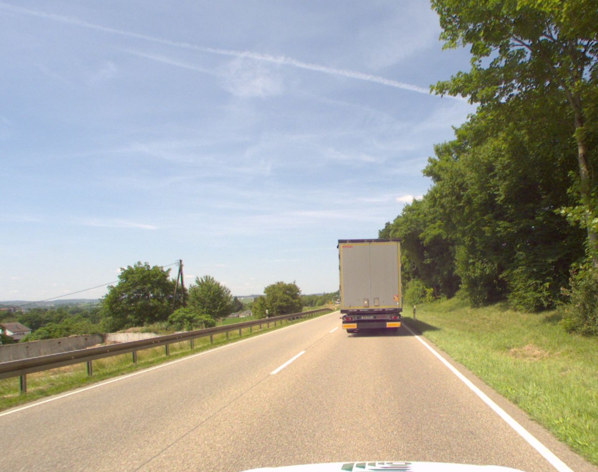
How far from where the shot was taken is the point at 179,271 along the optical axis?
52.8 metres

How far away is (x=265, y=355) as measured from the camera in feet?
42.9

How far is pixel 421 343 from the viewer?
1381cm

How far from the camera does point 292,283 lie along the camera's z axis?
48568 mm

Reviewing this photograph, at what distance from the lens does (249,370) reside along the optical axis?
10.0 m

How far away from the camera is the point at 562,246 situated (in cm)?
1971

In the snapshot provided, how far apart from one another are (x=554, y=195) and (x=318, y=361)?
1555 centimetres

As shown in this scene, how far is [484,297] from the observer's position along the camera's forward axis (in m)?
32.4

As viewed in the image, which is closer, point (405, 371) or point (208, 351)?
point (405, 371)

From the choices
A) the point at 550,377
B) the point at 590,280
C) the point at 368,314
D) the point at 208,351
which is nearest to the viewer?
the point at 550,377

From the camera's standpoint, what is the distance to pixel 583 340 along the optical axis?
37.5 feet

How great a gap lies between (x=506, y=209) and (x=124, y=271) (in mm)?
42115

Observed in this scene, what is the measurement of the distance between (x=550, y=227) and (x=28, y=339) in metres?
47.6

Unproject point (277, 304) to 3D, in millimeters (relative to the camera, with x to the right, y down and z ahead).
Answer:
(-1920, 6930, 44476)

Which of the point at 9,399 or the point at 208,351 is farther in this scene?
the point at 208,351

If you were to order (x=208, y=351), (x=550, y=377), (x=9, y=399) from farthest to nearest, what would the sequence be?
(x=208, y=351), (x=9, y=399), (x=550, y=377)

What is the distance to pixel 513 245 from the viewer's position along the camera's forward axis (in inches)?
945

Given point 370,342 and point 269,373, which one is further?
point 370,342

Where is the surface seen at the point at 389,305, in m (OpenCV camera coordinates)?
(3.62, 2.71, 16.57)

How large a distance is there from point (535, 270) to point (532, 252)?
989 mm

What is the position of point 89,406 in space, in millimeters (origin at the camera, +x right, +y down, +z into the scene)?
(-3382, 2802, 7484)

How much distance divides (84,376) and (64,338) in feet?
112

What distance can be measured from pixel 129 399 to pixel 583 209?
12025 mm
